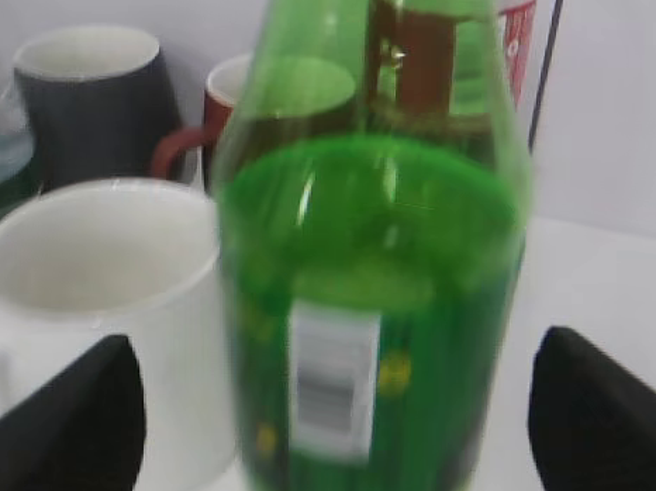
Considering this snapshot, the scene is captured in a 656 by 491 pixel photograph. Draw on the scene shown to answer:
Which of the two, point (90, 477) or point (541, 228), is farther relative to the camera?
point (541, 228)

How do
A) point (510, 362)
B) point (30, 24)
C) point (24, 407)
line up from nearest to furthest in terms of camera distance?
point (24, 407) → point (510, 362) → point (30, 24)

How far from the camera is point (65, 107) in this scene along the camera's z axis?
13.41 inches

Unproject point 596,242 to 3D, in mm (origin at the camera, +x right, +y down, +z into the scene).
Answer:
(159, -2, 405)

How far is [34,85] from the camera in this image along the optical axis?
0.340 metres

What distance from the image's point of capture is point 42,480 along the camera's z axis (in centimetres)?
8.6

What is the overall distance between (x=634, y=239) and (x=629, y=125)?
7.1 cm

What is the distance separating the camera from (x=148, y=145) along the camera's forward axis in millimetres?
365

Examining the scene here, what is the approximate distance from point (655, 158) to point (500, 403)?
0.580ft

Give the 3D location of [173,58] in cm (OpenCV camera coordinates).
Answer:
(-10.2, -12.4, 46.4)

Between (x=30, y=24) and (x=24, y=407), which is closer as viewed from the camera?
(x=24, y=407)

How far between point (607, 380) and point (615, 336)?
0.865ft

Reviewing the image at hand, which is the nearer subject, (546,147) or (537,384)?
(537,384)

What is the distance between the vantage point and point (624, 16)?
349mm

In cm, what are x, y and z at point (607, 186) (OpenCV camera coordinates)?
(16.3, -3.4, 39.9)

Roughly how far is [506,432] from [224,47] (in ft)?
0.961

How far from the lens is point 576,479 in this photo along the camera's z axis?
0.102 m

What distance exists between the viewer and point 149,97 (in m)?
0.361

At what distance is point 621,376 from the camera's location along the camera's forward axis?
10.0 centimetres

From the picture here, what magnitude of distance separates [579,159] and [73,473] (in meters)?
0.362

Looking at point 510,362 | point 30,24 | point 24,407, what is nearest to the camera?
point 24,407

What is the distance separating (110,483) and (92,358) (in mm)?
19

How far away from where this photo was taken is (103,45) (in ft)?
1.351
